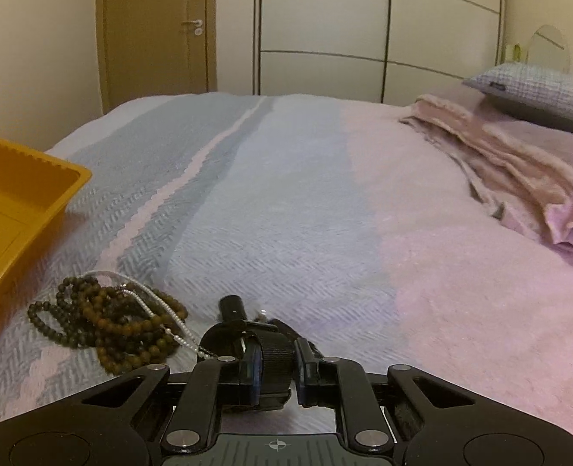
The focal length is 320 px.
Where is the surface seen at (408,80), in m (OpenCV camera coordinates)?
(0.882, -1.131, 2.042)

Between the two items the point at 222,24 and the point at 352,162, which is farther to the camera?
the point at 222,24

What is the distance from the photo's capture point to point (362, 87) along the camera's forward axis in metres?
2.110

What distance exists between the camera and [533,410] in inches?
6.31

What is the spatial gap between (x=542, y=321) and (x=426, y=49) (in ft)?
7.668

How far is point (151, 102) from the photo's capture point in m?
1.070

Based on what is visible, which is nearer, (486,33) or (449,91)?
(449,91)

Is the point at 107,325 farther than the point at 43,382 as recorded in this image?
Yes

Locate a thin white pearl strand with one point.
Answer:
[157,302]

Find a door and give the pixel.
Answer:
[157, 34]

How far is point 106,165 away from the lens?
528mm

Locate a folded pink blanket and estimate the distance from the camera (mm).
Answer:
(536, 185), 394 mm

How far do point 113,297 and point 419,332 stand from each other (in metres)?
0.253

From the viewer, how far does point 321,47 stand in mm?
1980

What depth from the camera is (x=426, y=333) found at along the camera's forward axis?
238 millimetres

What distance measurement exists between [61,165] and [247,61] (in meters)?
2.018

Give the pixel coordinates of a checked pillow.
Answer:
(549, 95)

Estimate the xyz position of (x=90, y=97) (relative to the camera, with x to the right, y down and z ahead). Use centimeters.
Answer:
(-140.4, -103.4, 188.9)

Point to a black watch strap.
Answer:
[273,354]

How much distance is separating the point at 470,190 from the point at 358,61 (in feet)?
6.151

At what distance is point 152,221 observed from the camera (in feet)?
1.146

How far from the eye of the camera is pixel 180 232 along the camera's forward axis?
1.090ft
